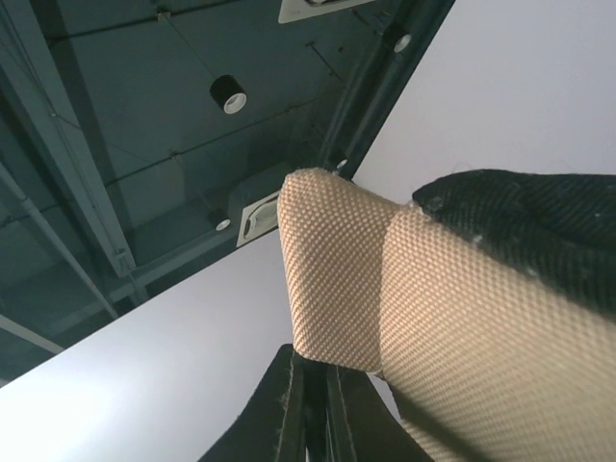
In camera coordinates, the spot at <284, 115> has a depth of 343 centimetres.
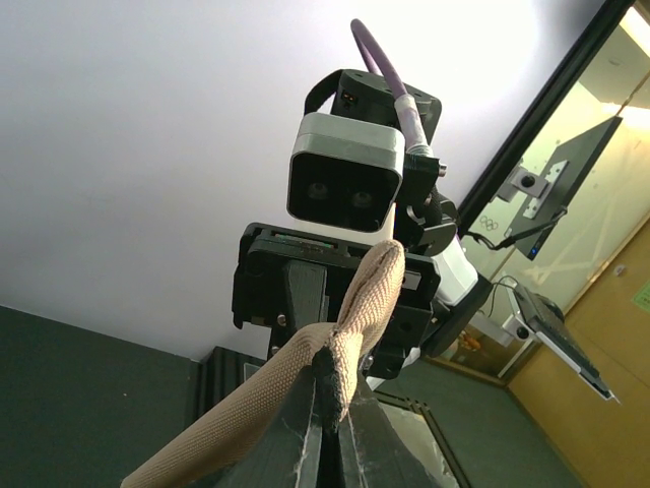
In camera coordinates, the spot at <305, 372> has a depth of 8 centimetres.
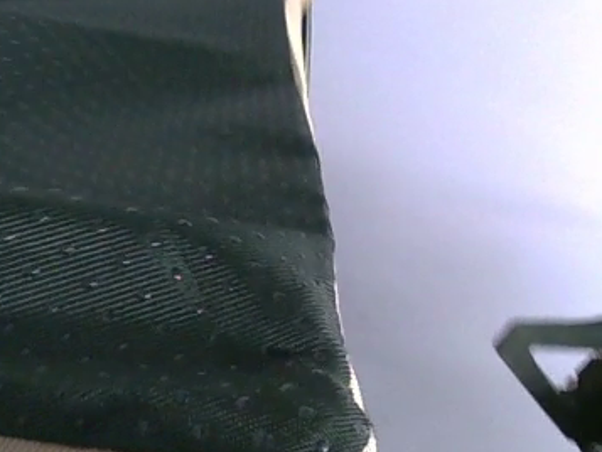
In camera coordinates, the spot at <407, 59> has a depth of 71 centimetres.
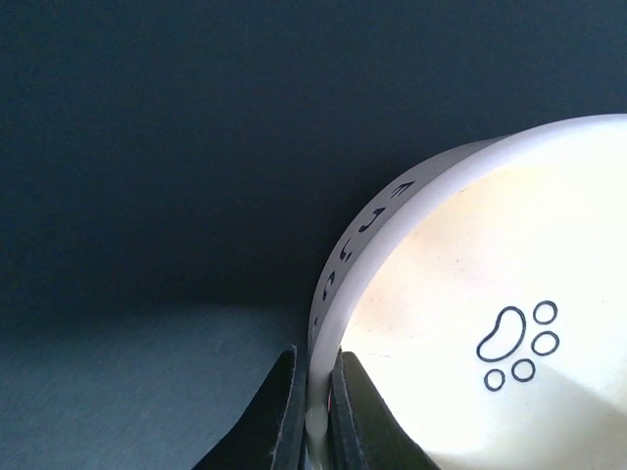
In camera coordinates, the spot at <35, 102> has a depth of 8 centimetres.
